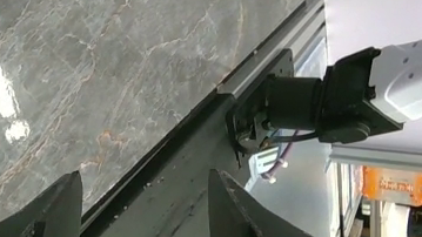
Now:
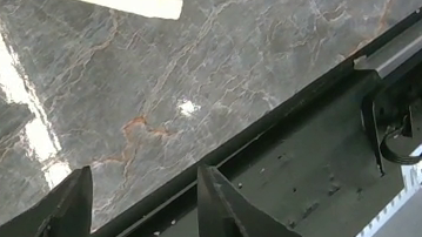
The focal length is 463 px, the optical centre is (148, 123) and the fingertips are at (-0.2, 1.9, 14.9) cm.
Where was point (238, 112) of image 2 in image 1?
[160, 124]
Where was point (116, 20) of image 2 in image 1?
[94, 60]
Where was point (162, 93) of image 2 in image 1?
[119, 112]
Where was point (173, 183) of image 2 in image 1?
[124, 178]
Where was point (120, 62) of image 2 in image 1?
[96, 90]
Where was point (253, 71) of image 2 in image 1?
[168, 95]
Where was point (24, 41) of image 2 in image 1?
[43, 76]
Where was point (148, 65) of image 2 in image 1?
[112, 91]
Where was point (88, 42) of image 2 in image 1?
[79, 76]
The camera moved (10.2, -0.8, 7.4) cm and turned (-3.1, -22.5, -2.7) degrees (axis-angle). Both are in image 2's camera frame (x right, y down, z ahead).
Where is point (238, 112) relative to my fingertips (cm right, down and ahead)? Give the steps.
Same point in image 1: (160, 124)
Lens distortion: small
Corrected for the turn = (160, 124) rotated by (3.1, 22.5, 2.7) degrees = (355, 103)
Disparity in x = 355 - 238 = 117 px
Pixels from centre = 355 - 148 = 207 px
Depth = (focal length * move right - pixels from centre * move ahead) / disparity = (463 * 10.2 - 207 * 7.4) / 117 = (4722.6 - 1531.8) / 117 = 3190.8 / 117 = 27.3 cm
Right of the camera = (x - centre x) * depth / focal length = (238 - 148) * 27.3 / 463 = 5.3 cm
Down from the camera = (y - centre y) * depth / focal length = (112 - 123) * 27.3 / 463 = -0.6 cm
From the fingertips = (right, down, depth) - fingertips = (5.3, -0.6, 27.3) - (-0.2, 1.9, 14.9) = (5.5, -2.5, 12.4) cm
Would the fingertips close on that exact spot? no
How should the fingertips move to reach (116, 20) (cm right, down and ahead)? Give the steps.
Same point in image 1: (94, 60)
Lens distortion: small
Corrected for the turn = (94, 60) rotated by (3.1, 22.5, 2.7) degrees = (284, 33)
Disparity in x = 284 - 116 = 168 px
Pixels from centre = 284 - 148 = 136 px
Depth = (focal length * move right - pixels from centre * move ahead) / disparity = (463 * 10.2 - 136 * 7.4) / 168 = (4722.6 - 1006.4) / 168 = 3716.2 / 168 = 22.1 cm
Right of the camera = (x - centre x) * depth / focal length = (116 - 148) * 22.1 / 463 = -1.5 cm
Down from the camera = (y - centre y) * depth / focal length = (20 - 123) * 22.1 / 463 = -4.9 cm
From the fingertips = (right, down, depth) - fingertips = (-1.5, -4.9, 22.1) - (-0.2, 1.9, 14.9) = (-1.3, -6.8, 7.2) cm
Would the fingertips close on that exact spot? no
